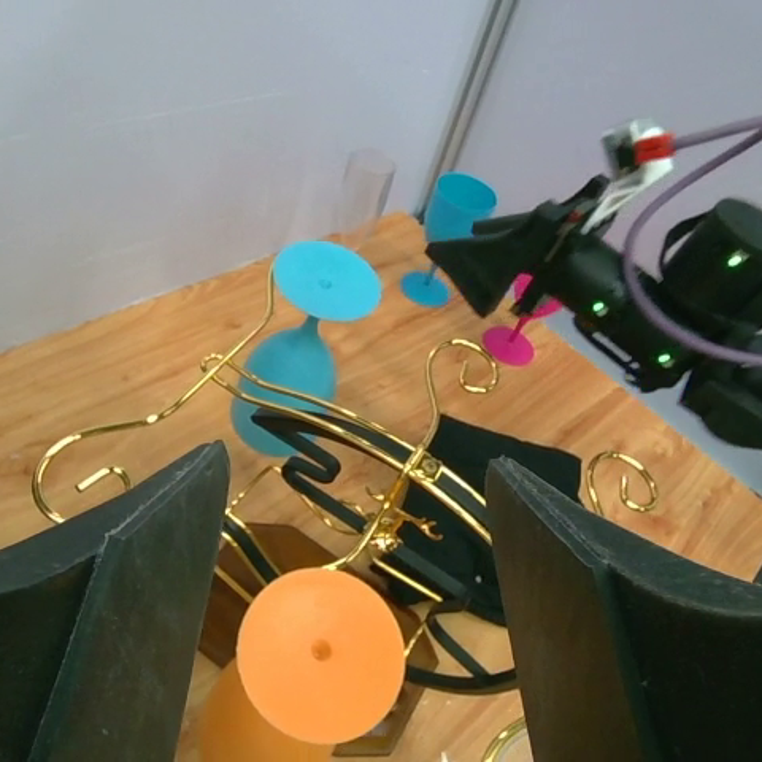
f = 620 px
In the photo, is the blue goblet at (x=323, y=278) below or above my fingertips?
above
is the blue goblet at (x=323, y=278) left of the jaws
yes
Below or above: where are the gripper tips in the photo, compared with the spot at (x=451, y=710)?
above
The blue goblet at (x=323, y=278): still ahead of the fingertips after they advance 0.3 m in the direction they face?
no
